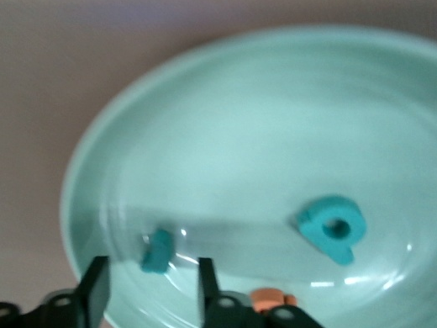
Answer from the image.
[request] pointing at the green plate @ (259, 165): required horizontal and vertical move
(A) left by 1.8 inches and down by 2.3 inches (B) left by 1.8 inches and up by 2.3 inches (C) right by 1.8 inches and up by 2.3 inches (D) right by 1.8 inches and down by 2.3 inches
[reply] C
